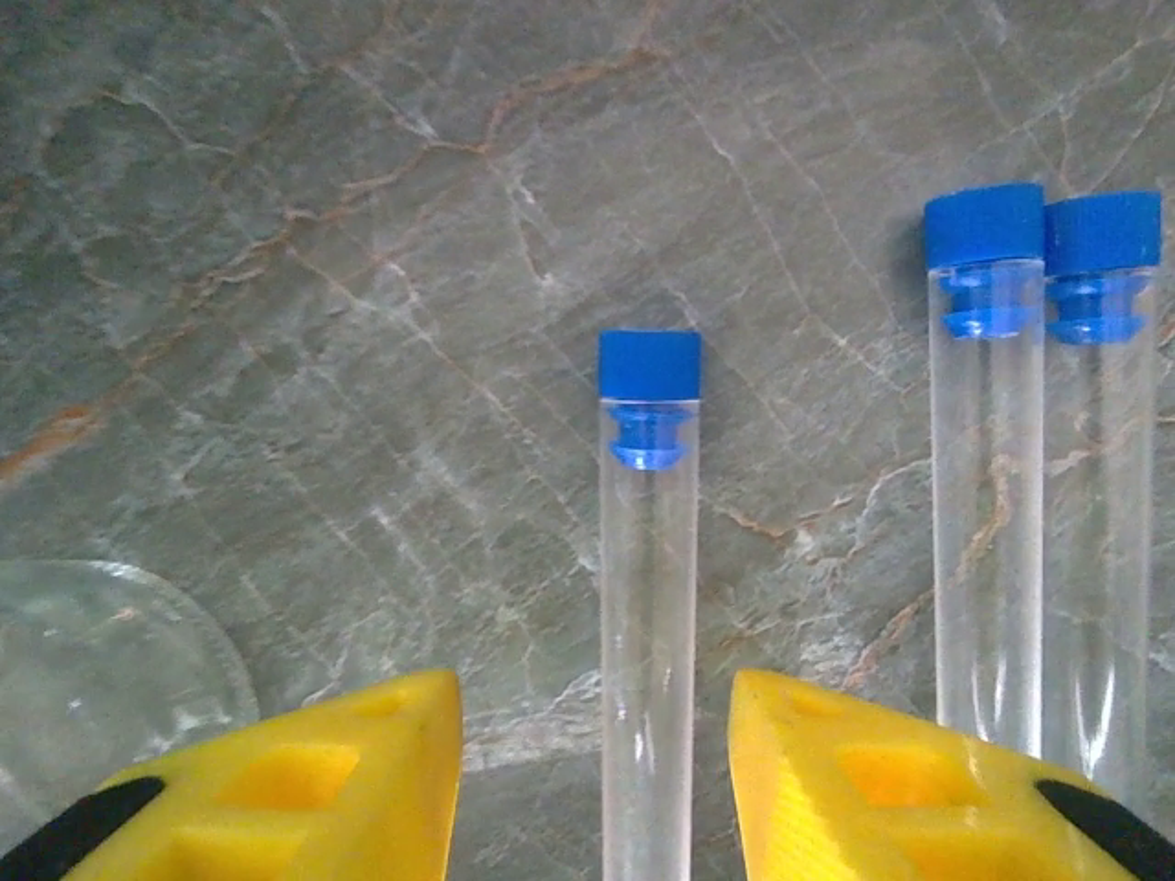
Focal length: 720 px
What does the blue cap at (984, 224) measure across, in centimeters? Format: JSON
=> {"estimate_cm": 1.0}
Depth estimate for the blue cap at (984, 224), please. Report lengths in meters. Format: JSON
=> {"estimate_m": 0.100}
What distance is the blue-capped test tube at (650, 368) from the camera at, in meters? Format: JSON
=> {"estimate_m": 0.105}
